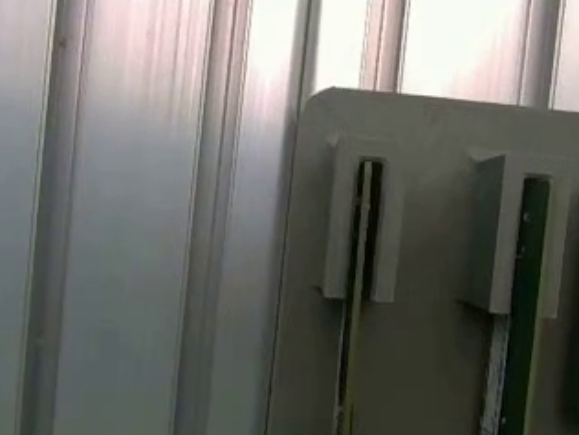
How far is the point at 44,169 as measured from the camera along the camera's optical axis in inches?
7.35

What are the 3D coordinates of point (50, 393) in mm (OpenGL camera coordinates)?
(-62, -46, -186)

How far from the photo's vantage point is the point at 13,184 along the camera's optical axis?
186 millimetres

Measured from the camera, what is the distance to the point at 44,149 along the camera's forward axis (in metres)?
0.187

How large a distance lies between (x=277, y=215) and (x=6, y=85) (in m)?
0.077

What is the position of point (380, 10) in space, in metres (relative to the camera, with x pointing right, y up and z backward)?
(0.023, 0.053, -0.188)

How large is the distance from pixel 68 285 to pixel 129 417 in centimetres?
3.8

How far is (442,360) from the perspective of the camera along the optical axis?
6.98 inches

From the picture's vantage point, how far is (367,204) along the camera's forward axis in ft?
0.513

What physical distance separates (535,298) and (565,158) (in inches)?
1.72

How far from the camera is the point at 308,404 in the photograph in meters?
0.178

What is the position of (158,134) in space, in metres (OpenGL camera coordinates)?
(-0.033, 0.021, -0.187)

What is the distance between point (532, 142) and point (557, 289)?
0.133 ft

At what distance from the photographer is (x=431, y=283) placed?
178 millimetres

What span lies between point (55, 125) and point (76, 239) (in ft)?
0.097

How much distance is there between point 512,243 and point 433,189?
1.06 inches

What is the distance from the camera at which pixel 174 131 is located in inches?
7.35

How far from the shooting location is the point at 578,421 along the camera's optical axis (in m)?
0.177
